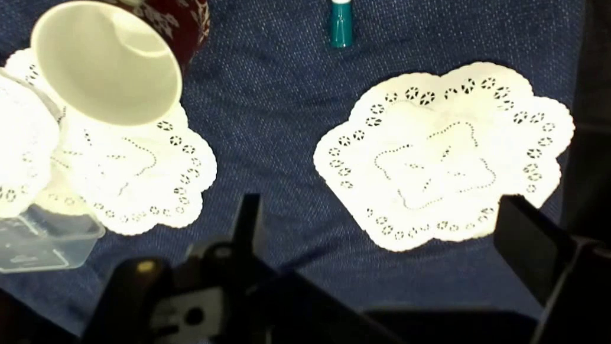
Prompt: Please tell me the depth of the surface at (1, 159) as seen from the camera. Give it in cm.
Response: 43.3 cm

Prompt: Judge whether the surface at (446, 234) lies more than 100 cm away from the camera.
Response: no

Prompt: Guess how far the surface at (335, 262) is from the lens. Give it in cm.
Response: 58.2 cm

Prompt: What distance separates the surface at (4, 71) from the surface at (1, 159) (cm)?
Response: 10.7 cm

